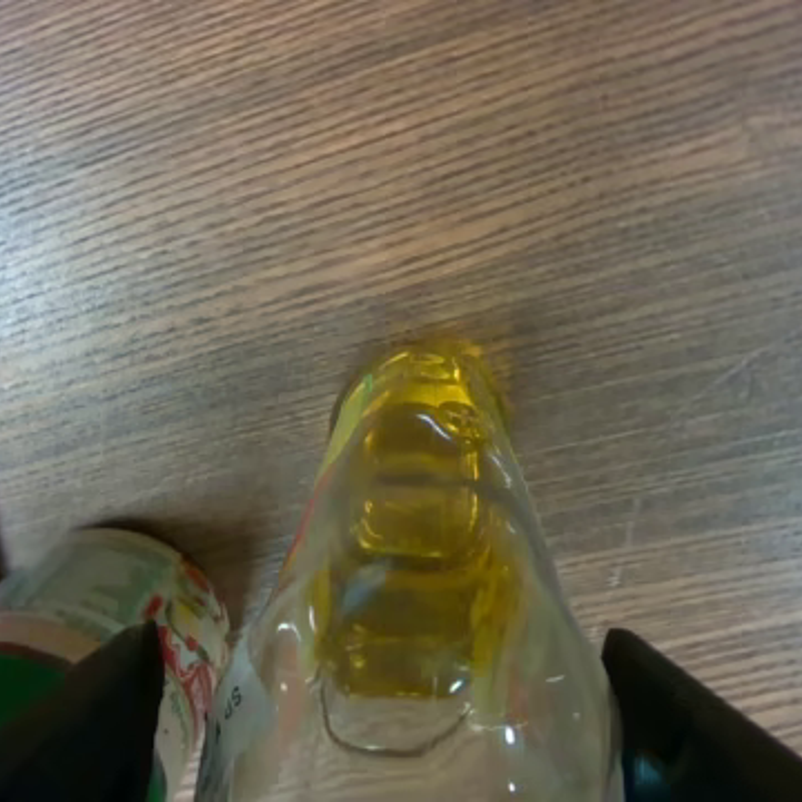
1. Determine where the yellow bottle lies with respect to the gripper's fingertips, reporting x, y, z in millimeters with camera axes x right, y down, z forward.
4, -5, -20
